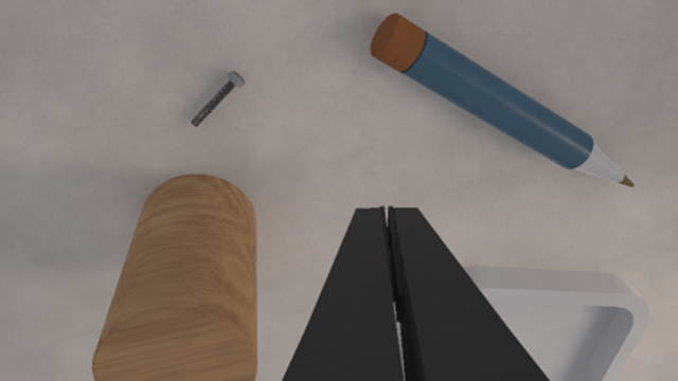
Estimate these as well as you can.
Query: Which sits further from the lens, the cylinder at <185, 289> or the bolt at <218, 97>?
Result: bolt
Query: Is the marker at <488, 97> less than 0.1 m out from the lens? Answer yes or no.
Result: No
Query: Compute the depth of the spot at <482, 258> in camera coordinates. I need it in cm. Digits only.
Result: 23.0
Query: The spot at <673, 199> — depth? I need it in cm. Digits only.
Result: 22.7
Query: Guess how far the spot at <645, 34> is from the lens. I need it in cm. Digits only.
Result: 18.8
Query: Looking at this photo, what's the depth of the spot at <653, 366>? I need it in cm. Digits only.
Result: 28.3
